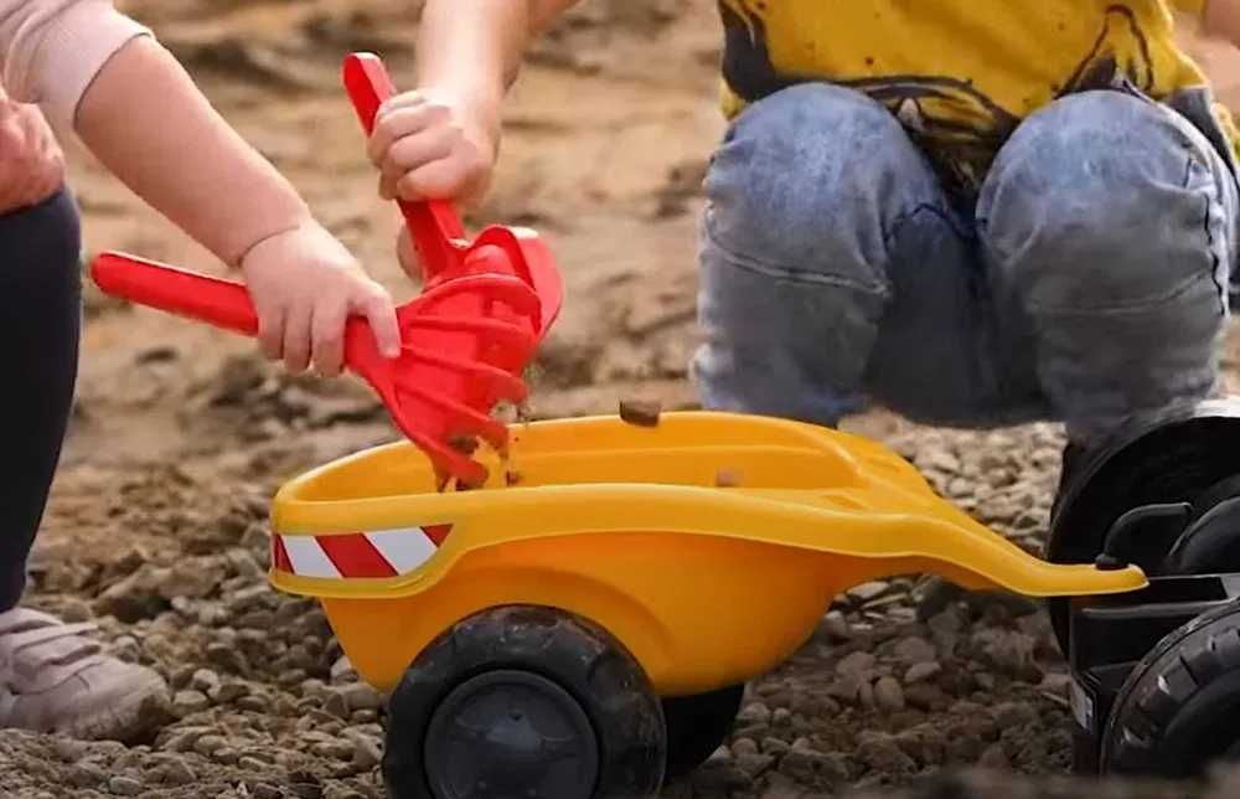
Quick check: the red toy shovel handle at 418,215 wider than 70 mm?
nope
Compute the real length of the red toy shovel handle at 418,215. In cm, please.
13.7 cm
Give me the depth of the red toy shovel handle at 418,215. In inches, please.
81.2 in
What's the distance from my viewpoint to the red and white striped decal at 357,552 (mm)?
1902 mm
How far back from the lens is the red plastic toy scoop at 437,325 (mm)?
1963 mm
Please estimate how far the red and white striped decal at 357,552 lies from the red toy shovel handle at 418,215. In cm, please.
25.0 cm
